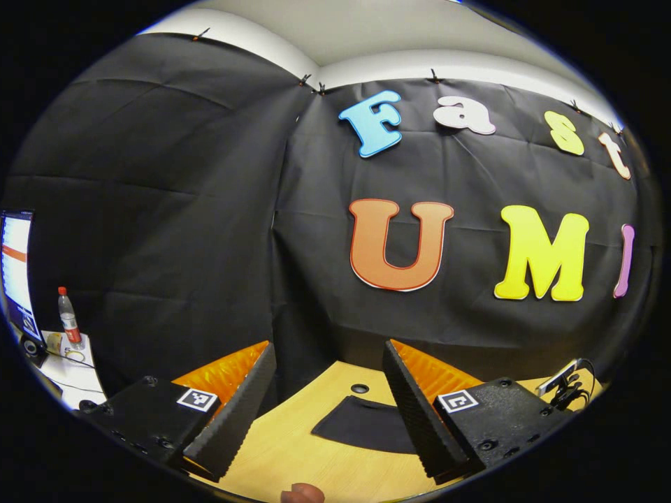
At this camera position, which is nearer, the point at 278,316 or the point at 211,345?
the point at 211,345

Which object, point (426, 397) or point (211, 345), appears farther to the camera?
point (211, 345)

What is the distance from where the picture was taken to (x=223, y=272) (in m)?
0.59

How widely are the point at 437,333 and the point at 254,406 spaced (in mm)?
636

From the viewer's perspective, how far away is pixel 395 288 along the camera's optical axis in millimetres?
648

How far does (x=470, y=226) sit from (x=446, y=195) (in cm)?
12.8

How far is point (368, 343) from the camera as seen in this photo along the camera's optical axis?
0.67 metres

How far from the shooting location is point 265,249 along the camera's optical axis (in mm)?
730

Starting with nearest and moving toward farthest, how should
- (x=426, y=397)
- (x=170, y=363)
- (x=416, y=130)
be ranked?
(x=426, y=397) → (x=170, y=363) → (x=416, y=130)

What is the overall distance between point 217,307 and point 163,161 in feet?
1.62

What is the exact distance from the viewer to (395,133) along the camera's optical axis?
0.67m

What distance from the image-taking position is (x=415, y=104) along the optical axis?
626 mm

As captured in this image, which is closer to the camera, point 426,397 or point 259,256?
point 426,397

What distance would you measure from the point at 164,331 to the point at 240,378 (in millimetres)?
568

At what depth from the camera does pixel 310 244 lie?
2.346ft

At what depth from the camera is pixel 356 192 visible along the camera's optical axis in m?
0.72

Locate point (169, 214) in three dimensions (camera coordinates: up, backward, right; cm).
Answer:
(11.0, -44.2, -42.4)

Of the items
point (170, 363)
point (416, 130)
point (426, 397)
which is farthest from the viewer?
point (416, 130)

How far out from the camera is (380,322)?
655 mm

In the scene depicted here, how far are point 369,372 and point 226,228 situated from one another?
70.2 centimetres

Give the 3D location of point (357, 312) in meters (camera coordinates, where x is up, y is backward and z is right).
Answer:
(-0.224, -0.687, 0.071)

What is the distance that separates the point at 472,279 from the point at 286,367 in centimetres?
77.1

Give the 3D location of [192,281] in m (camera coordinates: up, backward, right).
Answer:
(-0.091, -0.511, -0.392)
